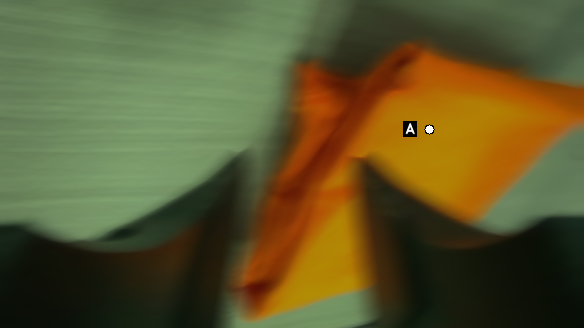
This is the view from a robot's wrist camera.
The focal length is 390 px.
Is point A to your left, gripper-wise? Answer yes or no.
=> no
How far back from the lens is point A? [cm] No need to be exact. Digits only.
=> 20
